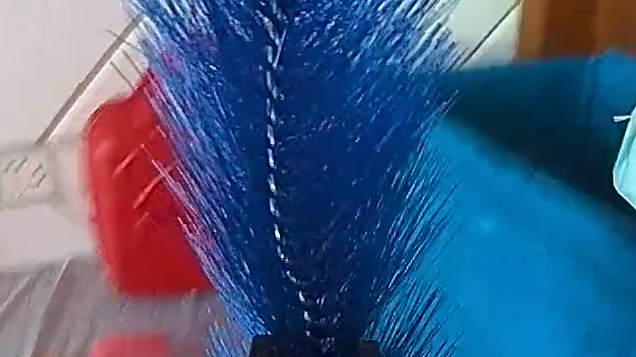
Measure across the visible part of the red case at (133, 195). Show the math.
True size ≈ 22.9 cm
Opposite edges: (107, 103), (161, 294)
Size in the image = √((161 - 107)² + (294 - 103)²) = 198 px
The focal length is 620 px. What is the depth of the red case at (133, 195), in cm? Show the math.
Distance from the camera = focal length × true size / size in the image = 620 × 22.9 / 198 = 71.7 cm
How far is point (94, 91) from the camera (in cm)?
73.0
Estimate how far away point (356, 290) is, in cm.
12.0
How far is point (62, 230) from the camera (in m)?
0.781
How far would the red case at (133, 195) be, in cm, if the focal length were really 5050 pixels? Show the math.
Distance from the camera = focal length × true size / size in the image = 5050 × 22.9 / 198 = 584.1 cm
